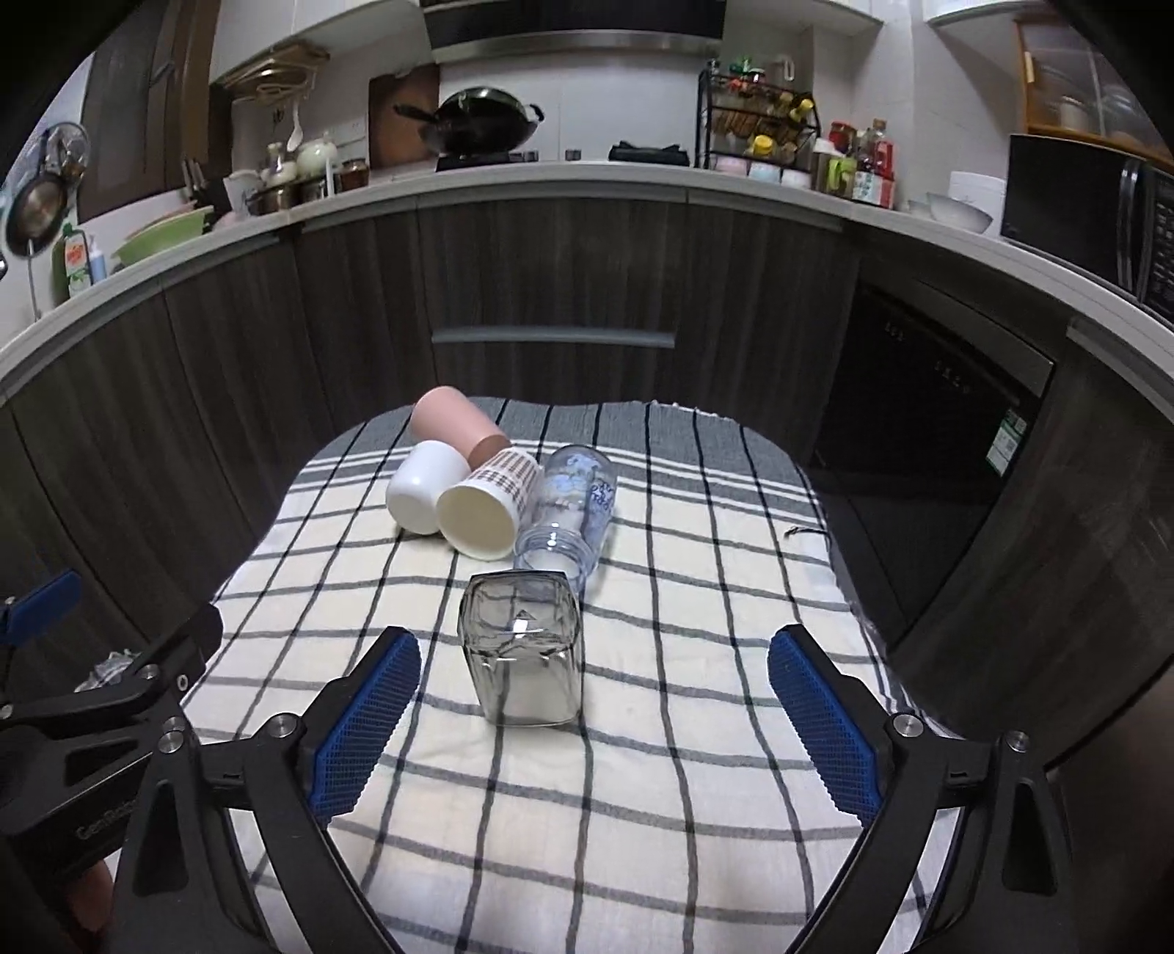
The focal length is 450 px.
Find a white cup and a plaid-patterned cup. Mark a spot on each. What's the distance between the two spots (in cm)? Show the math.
White cup: pixel (425, 483), depth: about 36.3 cm
Plaid-patterned cup: pixel (487, 503), depth: about 34.3 cm
Offset across the image: about 6.2 cm
Depth offset = 36.3 - 34.3 = 2.0 cm
Distance = sqrt(offset across the image^2 + depth offset^2) = sqrt(6.2^2 + 2.0^2) = 6.5 cm
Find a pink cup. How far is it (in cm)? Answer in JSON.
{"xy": [456, 425], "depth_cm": 43.0}
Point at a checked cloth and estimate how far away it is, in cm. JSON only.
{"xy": [660, 734], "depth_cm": 25.7}
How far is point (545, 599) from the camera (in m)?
0.230
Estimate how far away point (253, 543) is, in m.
0.872
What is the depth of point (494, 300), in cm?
94.8
